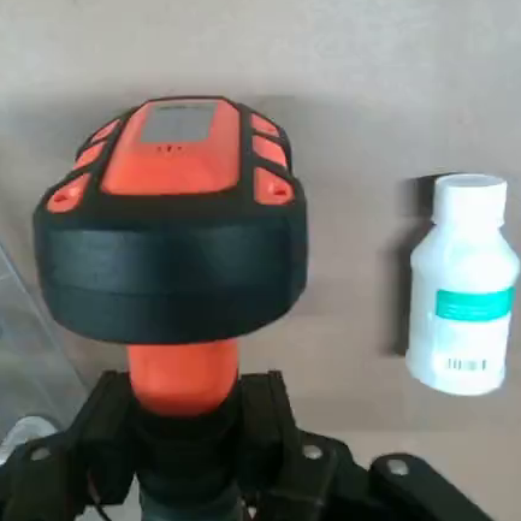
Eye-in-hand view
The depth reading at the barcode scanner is 3.2 inches.
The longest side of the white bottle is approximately 4.0 inches.
